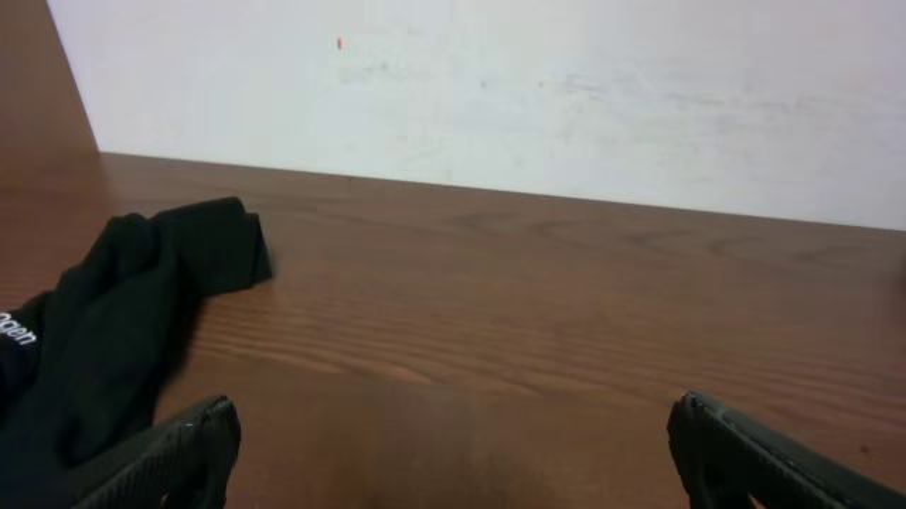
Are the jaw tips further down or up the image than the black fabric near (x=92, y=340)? Down.
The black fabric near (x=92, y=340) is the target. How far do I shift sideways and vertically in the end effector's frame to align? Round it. Left by 0.21 m / down by 0.09 m.
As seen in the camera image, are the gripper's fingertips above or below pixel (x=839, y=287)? Below.
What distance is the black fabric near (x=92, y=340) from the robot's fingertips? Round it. About 0.27 m.
